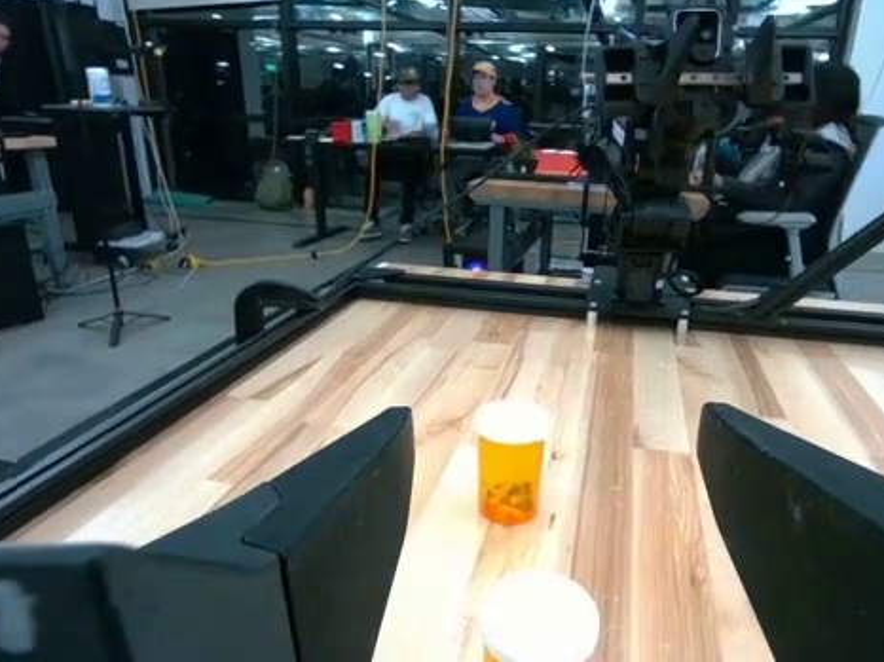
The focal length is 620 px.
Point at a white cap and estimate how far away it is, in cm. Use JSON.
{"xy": [537, 613], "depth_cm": 23.0}
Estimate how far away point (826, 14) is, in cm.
349.6
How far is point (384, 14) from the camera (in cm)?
395.8
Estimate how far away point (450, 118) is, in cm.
363.8
